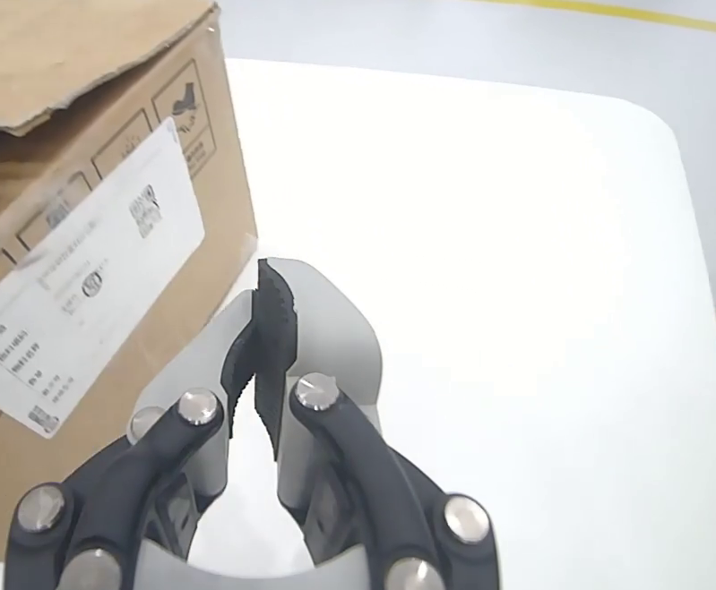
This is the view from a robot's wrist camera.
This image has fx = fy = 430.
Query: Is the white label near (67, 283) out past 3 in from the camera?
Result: Yes.
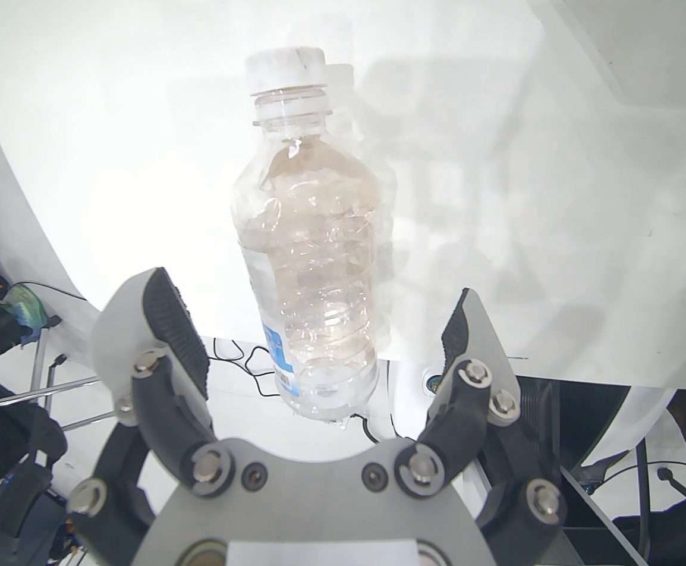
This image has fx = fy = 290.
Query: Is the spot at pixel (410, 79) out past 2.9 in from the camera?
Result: Yes.
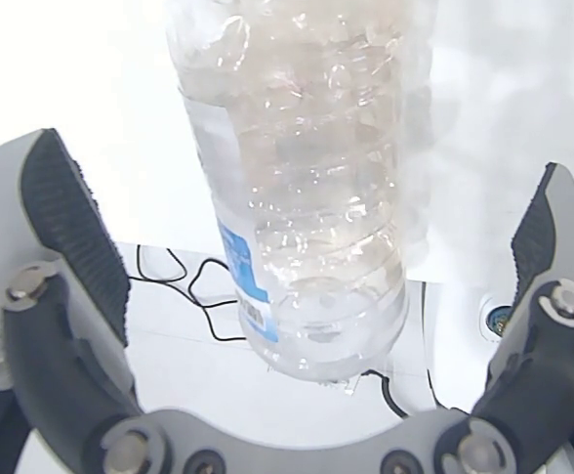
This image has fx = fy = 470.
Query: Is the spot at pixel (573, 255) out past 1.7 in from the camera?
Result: Yes.
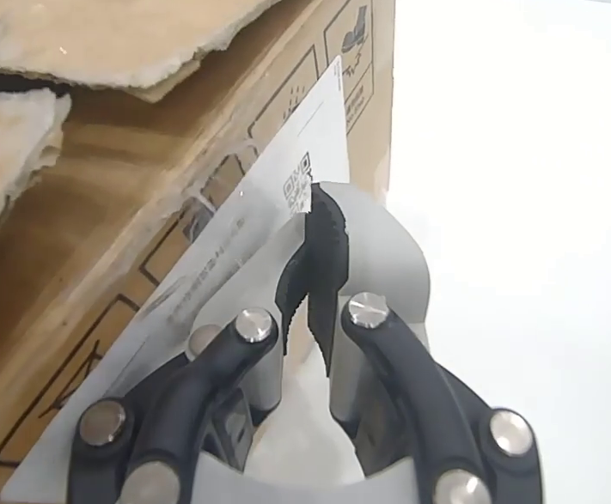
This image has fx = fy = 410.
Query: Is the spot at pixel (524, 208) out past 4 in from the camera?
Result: Yes.
